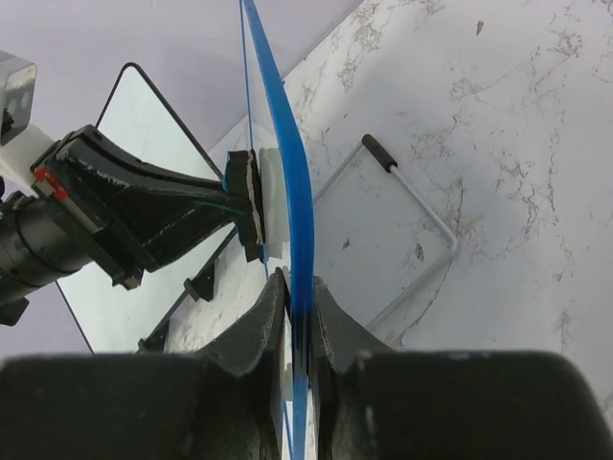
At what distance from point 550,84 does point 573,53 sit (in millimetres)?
19

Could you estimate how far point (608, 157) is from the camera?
0.17 meters

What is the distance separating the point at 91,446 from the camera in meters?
0.03

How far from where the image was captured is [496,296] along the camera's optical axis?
19.4 centimetres

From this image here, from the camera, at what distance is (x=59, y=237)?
0.25 meters

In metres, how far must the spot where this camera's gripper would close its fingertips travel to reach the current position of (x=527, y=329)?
0.11

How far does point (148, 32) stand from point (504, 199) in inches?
20.79

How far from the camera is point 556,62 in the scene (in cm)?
21.4

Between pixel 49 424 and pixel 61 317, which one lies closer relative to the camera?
pixel 49 424

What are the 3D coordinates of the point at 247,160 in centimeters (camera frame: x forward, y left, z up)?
(27.1, 4.1, 5.1)

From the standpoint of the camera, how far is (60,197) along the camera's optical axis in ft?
0.75

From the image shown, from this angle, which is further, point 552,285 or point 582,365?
point 552,285

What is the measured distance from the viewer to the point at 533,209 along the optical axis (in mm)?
195

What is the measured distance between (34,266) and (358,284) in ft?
0.75

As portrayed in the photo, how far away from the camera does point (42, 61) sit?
0.59 m

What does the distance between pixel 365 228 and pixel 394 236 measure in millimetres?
33

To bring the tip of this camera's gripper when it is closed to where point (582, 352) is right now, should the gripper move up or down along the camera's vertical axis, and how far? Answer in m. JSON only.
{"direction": "down", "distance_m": 0.030}

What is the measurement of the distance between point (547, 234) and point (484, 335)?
6.0 centimetres

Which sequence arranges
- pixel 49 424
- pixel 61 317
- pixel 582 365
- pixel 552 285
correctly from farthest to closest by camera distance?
pixel 61 317, pixel 552 285, pixel 582 365, pixel 49 424

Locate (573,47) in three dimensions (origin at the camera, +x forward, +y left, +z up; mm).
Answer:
(209, -152, 104)

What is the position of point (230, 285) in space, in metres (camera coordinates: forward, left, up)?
(0.457, 0.091, -0.066)

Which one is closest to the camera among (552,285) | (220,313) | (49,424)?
(49,424)

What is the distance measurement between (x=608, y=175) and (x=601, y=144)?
0.02m

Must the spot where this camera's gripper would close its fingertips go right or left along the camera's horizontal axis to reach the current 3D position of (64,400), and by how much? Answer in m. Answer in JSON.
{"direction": "left", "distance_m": 0.019}

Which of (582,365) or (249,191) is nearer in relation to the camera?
(582,365)

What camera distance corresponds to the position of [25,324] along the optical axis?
0.80 meters

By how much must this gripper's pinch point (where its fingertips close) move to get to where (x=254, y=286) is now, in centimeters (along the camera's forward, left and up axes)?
(25.8, 5.3, -3.9)
